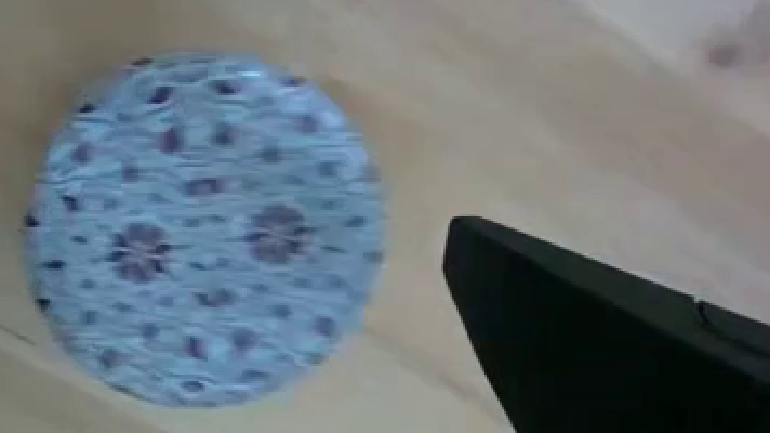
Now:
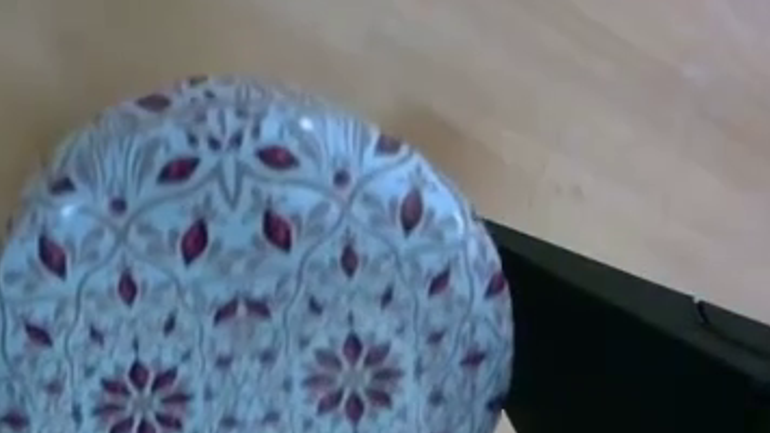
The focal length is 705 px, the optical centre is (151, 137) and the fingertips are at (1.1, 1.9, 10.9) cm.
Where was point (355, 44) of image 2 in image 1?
[288, 34]
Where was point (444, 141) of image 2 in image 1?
[356, 106]
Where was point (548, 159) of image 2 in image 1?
[434, 120]
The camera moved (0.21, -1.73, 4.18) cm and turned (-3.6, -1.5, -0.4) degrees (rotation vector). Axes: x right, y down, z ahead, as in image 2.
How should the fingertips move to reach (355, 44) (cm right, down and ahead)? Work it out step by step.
In image 1: (288, 34)
Lens distortion: small
Corrected for the turn = (288, 34) rotated by (3.6, 1.5, 0.4) degrees = (310, -11)
Parallax in y = -11 - 44 = -55 px
Pixels from centre = -11 - 137 = -148 px
Depth = (focal length · move down - pixels from centre · move ahead) / parallax = (705 · (-1.73) - (-148) · 4.18) / (-55) = (-1219.65 - (-618.64)) / (-55) = -601.01 / (-55) = 10.9 cm
Right of the camera = (x - centre x) · depth / focal length = (355 - 151) · 10.9 / 705 = 3.2 cm
Down from the camera = (y - centre y) · depth / focal length = (44 - 137) · 10.9 / 705 = -1.4 cm
From the fingertips = (right, down, depth) - fingertips = (3.2, -1.4, 10.9) - (1.1, 1.9, 10.9) = (2.1, -3.3, 0.0) cm
Is that point where the fingertips would close? no
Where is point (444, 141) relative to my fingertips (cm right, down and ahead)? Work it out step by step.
In image 1: (356, 106)
Lens distortion: small
Corrected for the turn = (356, 106) rotated by (3.6, 1.5, 0.4) degrees = (378, 63)
Parallax in y = 63 - 141 = -78 px
Pixels from centre = 63 - 137 = -74 px
Depth = (focal length · move down - pixels from centre · move ahead) / parallax = (705 · (-1.73) - (-74) · 4.18) / (-78) = (-1219.65 - (-309.32)) / (-78) = -910.33 / (-78) = 11.7 cm
Right of the camera = (x - centre x) · depth / focal length = (444 - 151) · 11.7 / 705 = 4.9 cm
Down from the camera = (y - centre y) · depth / focal length = (141 - 137) · 11.7 / 705 = 0.1 cm
From the fingertips = (right, down, depth) - fingertips = (4.9, 0.1, 11.7) - (1.1, 1.9, 10.9) = (3.8, -1.8, 0.8) cm
Is that point where the fingertips would close? maybe
